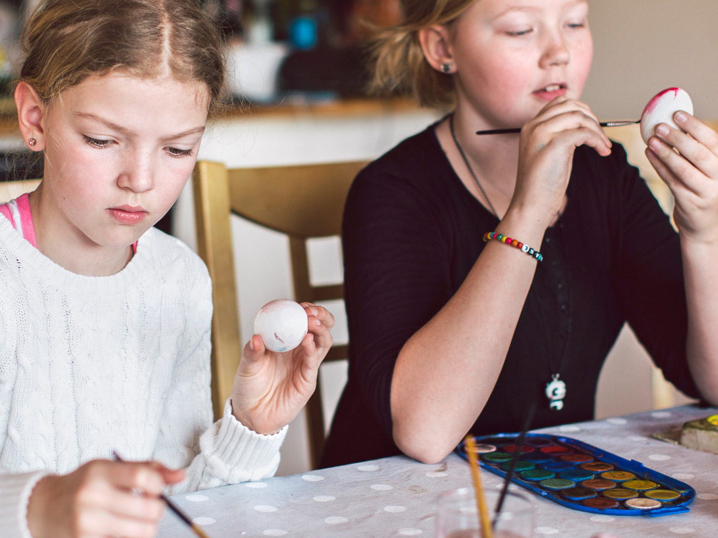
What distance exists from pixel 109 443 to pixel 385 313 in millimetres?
319

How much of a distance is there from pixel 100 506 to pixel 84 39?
1.74 feet

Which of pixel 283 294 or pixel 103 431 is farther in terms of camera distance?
pixel 283 294

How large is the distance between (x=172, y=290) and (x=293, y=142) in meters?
1.54

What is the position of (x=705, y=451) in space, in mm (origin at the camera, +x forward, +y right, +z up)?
(1212, 332, -175)

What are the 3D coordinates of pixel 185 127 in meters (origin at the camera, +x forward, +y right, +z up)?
(1.17, -0.16, 0.13)

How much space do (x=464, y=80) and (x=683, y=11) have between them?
63.3 inches

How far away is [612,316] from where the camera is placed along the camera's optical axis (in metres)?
1.59

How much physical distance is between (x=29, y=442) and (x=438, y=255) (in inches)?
19.7

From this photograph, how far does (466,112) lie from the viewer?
1507mm

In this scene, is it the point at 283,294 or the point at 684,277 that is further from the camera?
the point at 283,294

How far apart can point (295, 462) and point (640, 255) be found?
4.94 ft

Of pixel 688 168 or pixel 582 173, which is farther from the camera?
pixel 582 173

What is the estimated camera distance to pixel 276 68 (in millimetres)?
2975

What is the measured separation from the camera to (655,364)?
1.54 meters

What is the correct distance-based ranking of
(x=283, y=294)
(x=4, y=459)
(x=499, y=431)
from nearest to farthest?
(x=4, y=459) → (x=499, y=431) → (x=283, y=294)

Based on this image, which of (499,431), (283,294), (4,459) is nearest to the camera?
(4,459)

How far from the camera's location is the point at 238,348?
1502 mm

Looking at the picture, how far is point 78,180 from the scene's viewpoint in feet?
3.79

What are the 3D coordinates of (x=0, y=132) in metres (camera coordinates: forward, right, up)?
(2.49, -0.71, 0.27)

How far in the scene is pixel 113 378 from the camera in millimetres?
1295

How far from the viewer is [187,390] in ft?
4.49

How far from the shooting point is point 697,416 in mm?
1335
